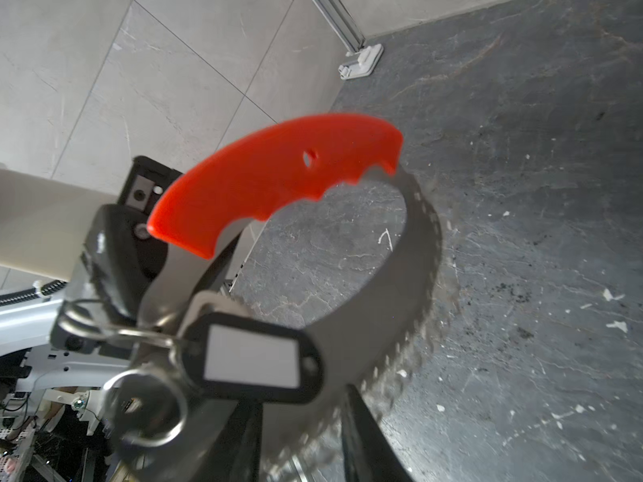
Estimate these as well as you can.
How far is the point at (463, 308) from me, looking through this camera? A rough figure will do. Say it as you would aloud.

thirteen inches

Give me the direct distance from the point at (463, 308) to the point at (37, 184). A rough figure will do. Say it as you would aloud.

fifteen inches

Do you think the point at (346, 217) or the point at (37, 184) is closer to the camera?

the point at (37, 184)

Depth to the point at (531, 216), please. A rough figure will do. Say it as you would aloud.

twelve inches

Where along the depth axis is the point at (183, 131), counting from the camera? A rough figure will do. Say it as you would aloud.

twenty-four inches

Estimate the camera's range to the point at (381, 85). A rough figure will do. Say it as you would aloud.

twenty-three inches

